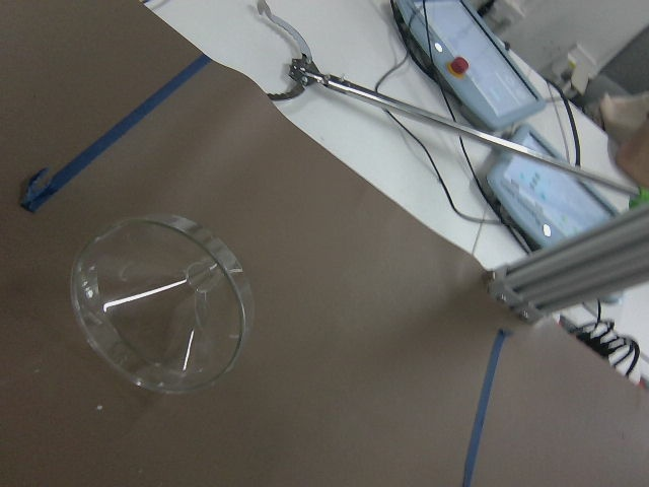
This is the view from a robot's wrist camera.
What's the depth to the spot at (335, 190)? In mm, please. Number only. 451
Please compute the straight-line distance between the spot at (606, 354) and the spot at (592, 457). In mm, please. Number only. 196
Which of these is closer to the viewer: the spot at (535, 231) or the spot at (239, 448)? spot at (239, 448)
